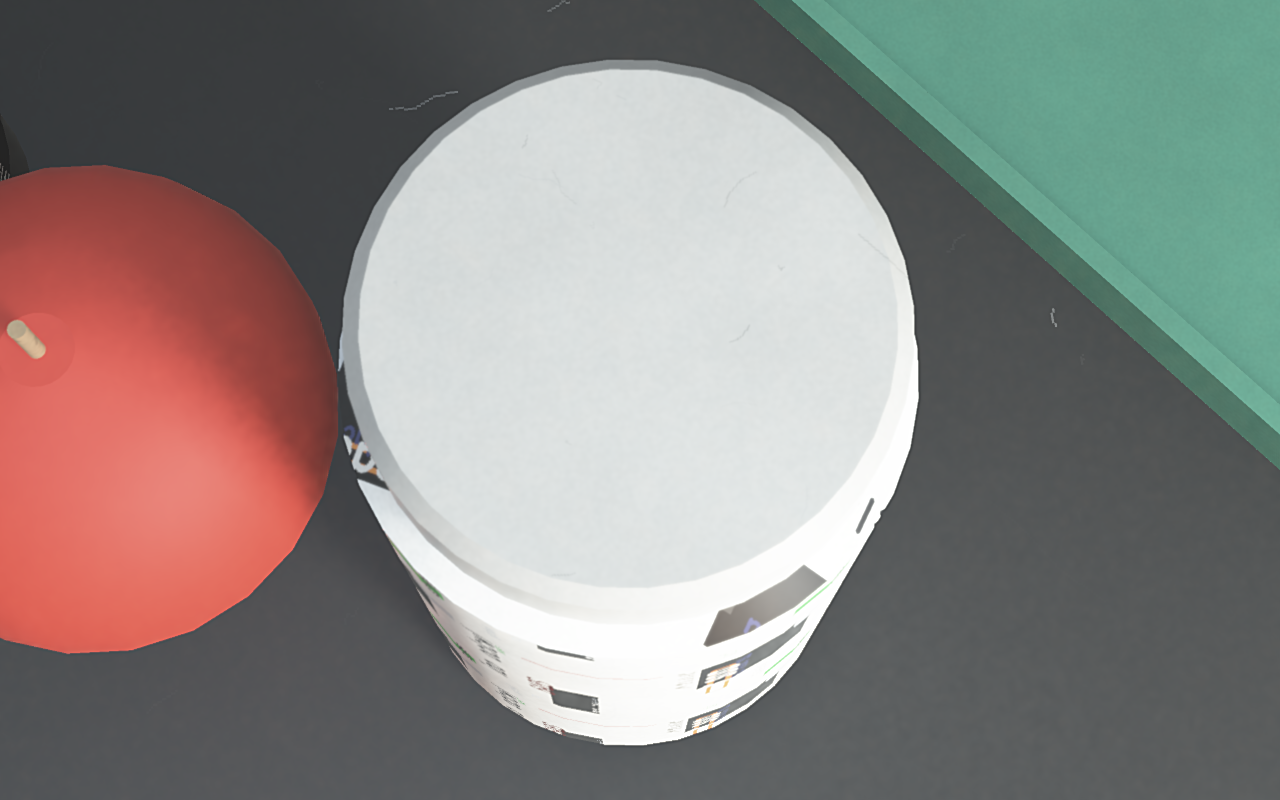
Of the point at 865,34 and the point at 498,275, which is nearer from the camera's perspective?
the point at 498,275

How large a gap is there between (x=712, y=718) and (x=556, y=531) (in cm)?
11.2

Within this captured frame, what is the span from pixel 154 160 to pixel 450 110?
52 millimetres

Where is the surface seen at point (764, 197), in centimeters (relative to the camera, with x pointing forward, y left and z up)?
(24.1, -1.4, 2.2)

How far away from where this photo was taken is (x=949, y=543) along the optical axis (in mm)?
365

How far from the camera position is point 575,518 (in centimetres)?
23.2

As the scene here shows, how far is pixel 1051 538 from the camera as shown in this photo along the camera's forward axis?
366 millimetres

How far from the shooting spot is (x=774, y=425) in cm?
23.5

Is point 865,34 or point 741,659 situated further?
point 865,34

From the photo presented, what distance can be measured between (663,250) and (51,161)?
177mm

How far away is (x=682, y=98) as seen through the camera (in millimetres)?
244

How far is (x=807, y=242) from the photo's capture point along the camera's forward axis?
24.0 cm

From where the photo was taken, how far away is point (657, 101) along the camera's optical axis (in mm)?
244

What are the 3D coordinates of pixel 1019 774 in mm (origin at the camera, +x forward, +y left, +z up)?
(356, -61, -60)

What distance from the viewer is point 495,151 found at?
0.242m

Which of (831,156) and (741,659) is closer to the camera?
(831,156)

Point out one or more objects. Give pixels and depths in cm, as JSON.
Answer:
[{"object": "jar", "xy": [627, 390], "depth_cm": 23.6}]

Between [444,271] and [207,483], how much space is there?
8.4cm
